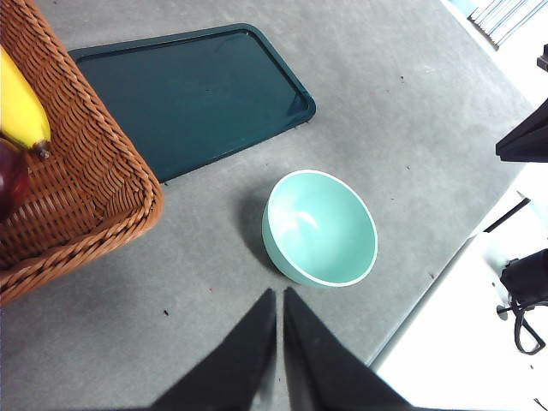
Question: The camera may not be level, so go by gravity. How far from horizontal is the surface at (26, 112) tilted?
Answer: 9°

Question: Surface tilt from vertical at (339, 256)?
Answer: 43°

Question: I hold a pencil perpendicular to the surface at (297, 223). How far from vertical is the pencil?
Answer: 2°

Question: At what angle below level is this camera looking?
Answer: 52°

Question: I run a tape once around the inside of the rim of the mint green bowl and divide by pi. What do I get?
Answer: 4.6 inches

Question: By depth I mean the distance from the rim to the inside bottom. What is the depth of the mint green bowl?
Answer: 1.8 inches

